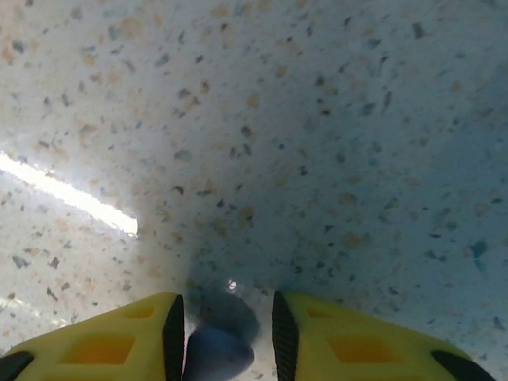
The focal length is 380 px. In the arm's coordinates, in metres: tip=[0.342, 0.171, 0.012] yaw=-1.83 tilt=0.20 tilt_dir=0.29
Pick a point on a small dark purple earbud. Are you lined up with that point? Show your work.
Small dark purple earbud: at (216, 354)
Spot straight below the gripper: (228, 305)
Gap right in the image: about -0.002 m
Gap up in the image: about -0.008 m
Image right, in the arm's axes = (cos(yaw), sin(yaw)) = (cos(-1.83), sin(-1.83)) = (-0.256, -0.967)
Image up, in the arm's axes = (-sin(yaw), cos(yaw)) = (0.967, -0.256)
Move = gap right * image right + gap up * image up = -0.002 * (-0.256, -0.967) + (-0.008) * (0.967, -0.256) = (-0.007, 0.004) m
Target = tip + move = (0.342, 0.171) + (-0.007, 0.004) = (0.335, 0.175) m
Length of the move = sqrt((-0.007)^2 + 0.004^2) = 0.008 m
Lined up (within 0.02 m)? 0.008 < 0.02, so yes
